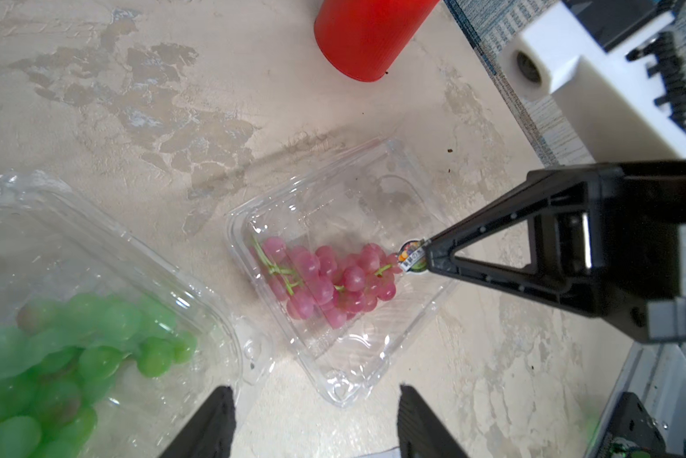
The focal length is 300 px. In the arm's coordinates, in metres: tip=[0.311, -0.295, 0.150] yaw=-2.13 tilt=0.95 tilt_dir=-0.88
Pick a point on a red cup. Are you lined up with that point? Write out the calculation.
Red cup: pixel (371, 25)
Where the gripper would land if it went straight down: (240, 386)
Error right in the picture: about 0.089 m
Error up in the picture: about 0.314 m
Picture right, in the arm's axes = (cos(yaw), sin(yaw)) = (cos(-2.13), sin(-2.13)) = (-0.531, -0.848)
Picture up, in the arm's axes = (-sin(yaw), cos(yaw)) = (0.848, -0.531)
Move = error right * picture right + error up * picture up = 0.089 * (-0.531, -0.848) + 0.314 * (0.848, -0.531) = (0.219, -0.242) m
New position = tip + move = (0.311, -0.295) + (0.219, -0.242) = (0.530, -0.537) m
Length of the move = sqrt(0.219^2 + (-0.242)^2) = 0.326 m
Lined up (within 0.02 m)? 0.326 >= 0.02, so no
